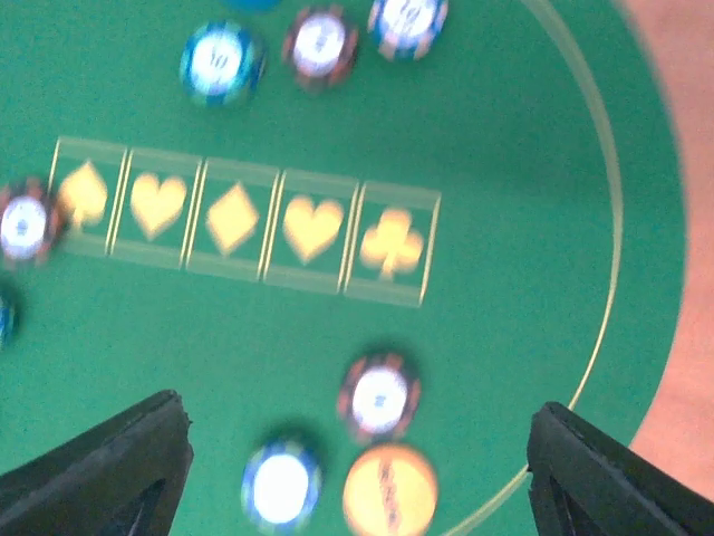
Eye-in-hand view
Query: To correct an aim that landed on the blue disc at (x=281, y=486) when the chip at (x=405, y=27) was the target, which way in the image should it move, right or left?
Result: right
Query: If I'm looking into the lens and want the blue disc at (x=281, y=486) moved next to the orange disc at (x=391, y=494), do I move it to my right or left?
Result: left
